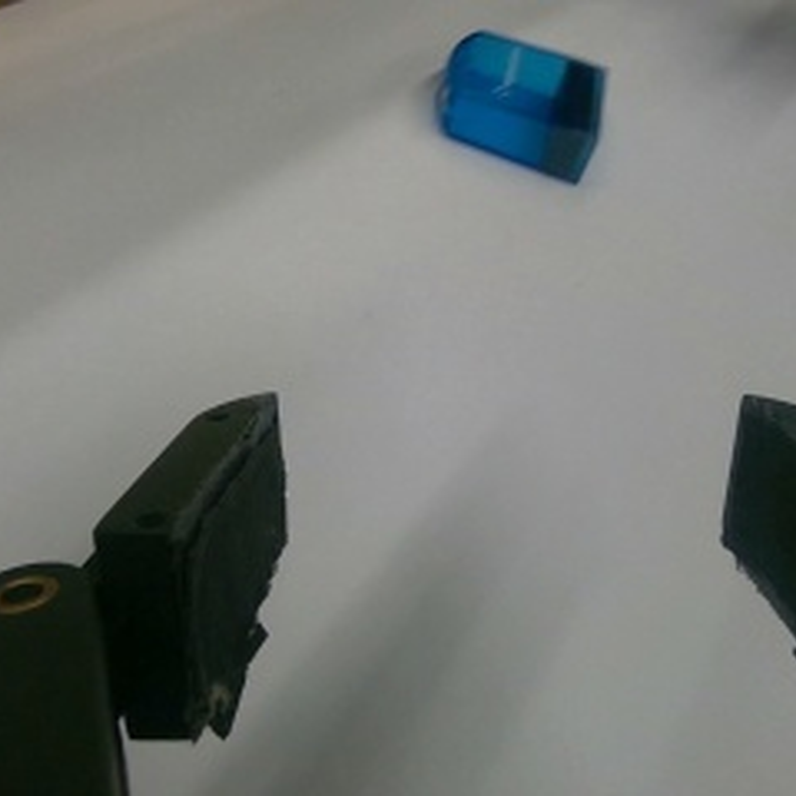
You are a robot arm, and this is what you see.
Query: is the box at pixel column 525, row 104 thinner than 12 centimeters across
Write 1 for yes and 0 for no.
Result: 1
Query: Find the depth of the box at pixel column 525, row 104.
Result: The box at pixel column 525, row 104 sits about 25.8 centimeters away.
